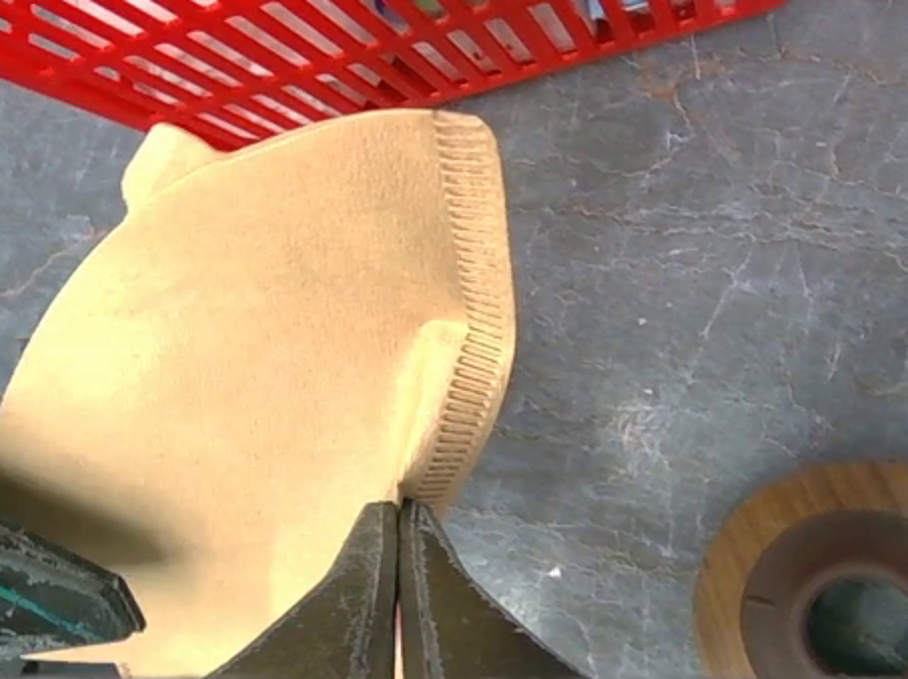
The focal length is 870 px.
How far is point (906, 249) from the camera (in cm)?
27.5
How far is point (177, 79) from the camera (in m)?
0.34
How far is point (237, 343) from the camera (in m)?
0.14
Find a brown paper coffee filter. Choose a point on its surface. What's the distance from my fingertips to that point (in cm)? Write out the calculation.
Where the fingertips would meet: pixel (397, 525), depth ~ 14.9 cm
Brown paper coffee filter: pixel (261, 375), depth ~ 14.7 cm
Forward = object depth - fingertip depth = 14.7 - 14.9 = -0.2 cm
Right of the fingertips ~ -2.3 cm
Down from the fingertips ~ -2.6 cm
Straight-line distance = sqrt(forward**2 + right**2 + down**2) = sqrt((-0.2)**2 + (-2.3)**2 + (-2.6)**2) = 3.5 cm
